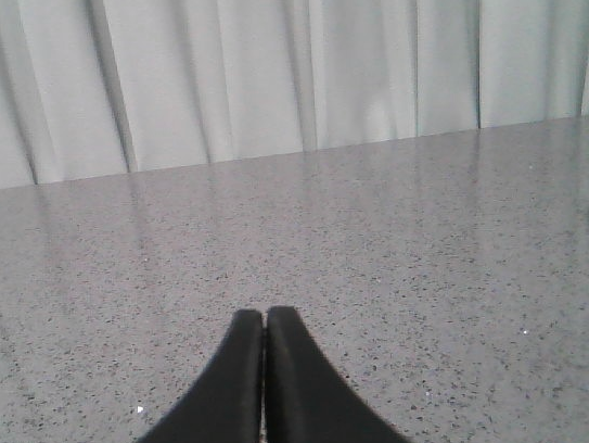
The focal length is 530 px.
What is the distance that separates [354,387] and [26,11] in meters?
0.626

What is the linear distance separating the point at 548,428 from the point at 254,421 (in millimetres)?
229

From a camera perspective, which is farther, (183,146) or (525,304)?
(183,146)

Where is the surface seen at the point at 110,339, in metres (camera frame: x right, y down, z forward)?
(-0.124, 0.079, 0.358)

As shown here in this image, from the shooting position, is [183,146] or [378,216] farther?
[183,146]

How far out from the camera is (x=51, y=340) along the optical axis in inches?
14.28

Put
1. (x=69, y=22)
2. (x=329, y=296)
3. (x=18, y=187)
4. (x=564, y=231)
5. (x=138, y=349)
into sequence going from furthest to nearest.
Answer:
(x=18, y=187) → (x=69, y=22) → (x=564, y=231) → (x=329, y=296) → (x=138, y=349)

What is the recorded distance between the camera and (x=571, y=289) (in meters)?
0.366

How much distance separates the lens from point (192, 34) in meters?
0.714

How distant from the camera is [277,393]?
0.091 meters

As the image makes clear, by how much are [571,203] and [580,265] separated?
0.125m

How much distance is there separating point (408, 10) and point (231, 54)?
0.244 meters

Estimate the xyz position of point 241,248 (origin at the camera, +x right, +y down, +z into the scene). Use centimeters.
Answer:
(-4.8, 2.4, 47.7)

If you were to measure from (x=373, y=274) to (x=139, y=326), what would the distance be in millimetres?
175

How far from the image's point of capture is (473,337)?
0.326 meters

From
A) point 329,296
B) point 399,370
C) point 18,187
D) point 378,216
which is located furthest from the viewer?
point 18,187

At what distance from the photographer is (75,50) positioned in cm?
68.7

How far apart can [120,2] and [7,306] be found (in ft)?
1.424

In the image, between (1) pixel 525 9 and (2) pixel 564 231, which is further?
(1) pixel 525 9

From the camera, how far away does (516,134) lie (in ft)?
2.425

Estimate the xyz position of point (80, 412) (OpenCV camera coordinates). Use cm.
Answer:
(-11.7, 10.5, 29.3)

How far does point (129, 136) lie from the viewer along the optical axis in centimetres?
74.5

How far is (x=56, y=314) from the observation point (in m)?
0.397
